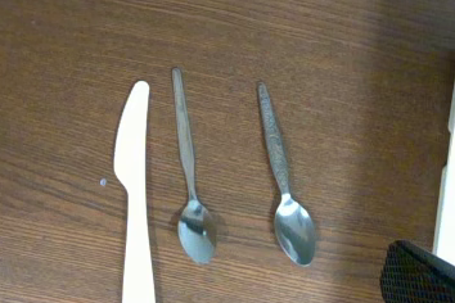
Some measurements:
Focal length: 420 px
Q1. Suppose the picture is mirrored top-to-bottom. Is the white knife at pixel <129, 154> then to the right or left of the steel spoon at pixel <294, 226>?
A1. left

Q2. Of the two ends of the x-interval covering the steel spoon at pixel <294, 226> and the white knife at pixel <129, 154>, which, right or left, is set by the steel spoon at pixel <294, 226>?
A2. right

